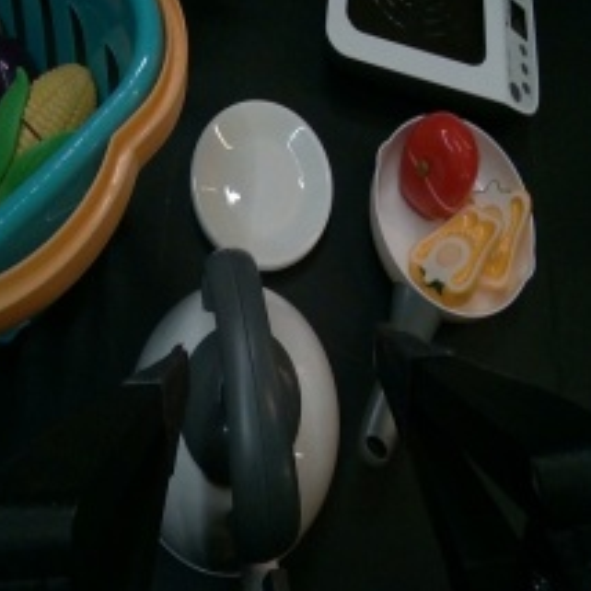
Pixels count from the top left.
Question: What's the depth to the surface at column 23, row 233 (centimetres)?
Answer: 14.8

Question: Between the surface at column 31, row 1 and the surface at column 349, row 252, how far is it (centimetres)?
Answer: 23.4

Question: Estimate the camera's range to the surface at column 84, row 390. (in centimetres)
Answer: 26.0

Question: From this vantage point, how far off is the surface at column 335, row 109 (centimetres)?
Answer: 34.5

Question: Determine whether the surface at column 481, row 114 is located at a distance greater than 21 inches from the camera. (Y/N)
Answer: N

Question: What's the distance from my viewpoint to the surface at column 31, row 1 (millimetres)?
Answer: 244

